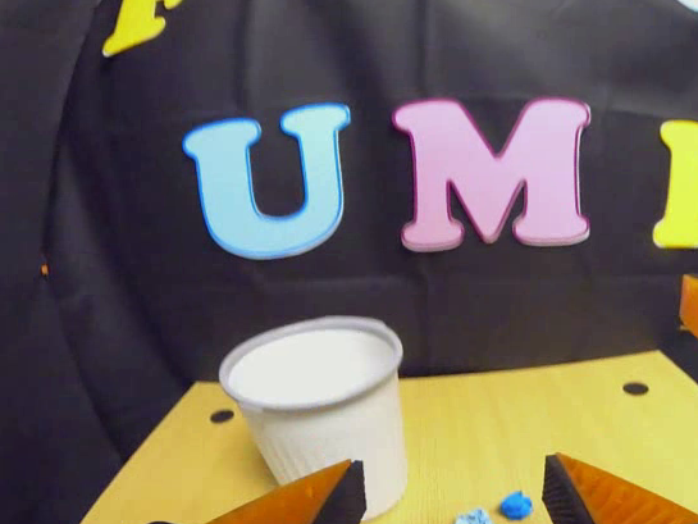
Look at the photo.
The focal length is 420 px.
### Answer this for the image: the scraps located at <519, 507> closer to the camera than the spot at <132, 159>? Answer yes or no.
Yes

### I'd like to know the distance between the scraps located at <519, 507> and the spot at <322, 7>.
82.9 cm

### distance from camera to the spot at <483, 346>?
68.2 cm

